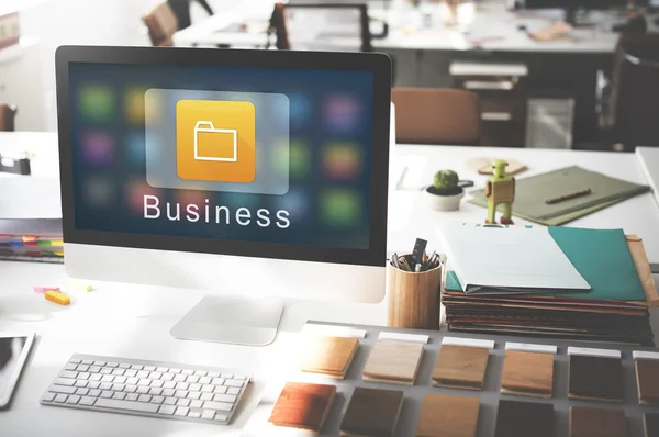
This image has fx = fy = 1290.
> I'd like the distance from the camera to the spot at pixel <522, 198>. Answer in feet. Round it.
9
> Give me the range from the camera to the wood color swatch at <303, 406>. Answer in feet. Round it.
6
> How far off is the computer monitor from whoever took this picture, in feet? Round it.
6
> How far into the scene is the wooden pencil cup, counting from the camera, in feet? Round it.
7
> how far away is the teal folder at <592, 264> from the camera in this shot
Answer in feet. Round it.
7
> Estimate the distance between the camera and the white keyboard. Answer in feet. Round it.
6
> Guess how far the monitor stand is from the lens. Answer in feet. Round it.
7
